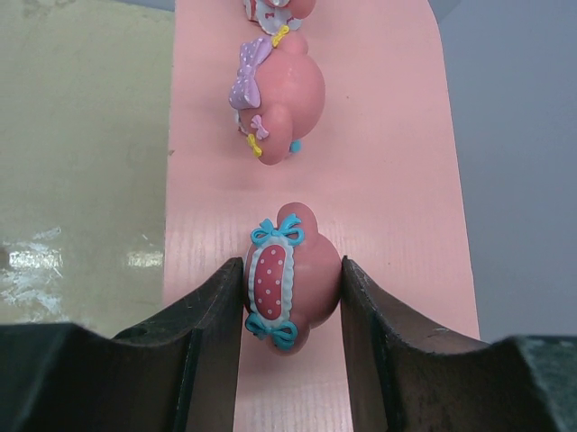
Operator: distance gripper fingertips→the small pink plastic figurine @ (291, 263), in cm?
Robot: 2.8 cm, roughly.
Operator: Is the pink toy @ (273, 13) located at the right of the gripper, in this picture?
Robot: No
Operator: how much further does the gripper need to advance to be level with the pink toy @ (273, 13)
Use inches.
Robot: Estimated 5.3 in.
